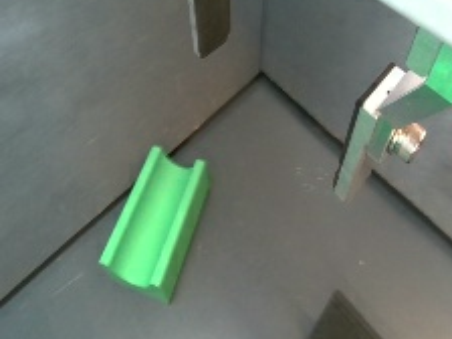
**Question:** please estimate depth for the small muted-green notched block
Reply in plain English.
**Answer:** Looking through the camera, the small muted-green notched block is about 30.4 cm away.

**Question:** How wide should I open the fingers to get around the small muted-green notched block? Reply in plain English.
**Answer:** The small muted-green notched block is roughly 6.5 cm across.

